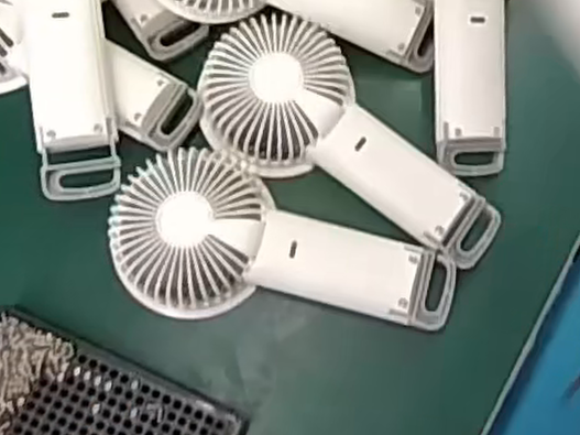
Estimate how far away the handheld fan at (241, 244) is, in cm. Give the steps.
Edges: (109, 252), (456, 268)
True size ≈ 18.5 cm
Apparent size = √((456 - 109)² + (268 - 252)²) = 347 px
Focal length ≈ 790 px
Distance = focal length × true size / apparent size = 790 × 18.5 / 347 = 42.1 cm
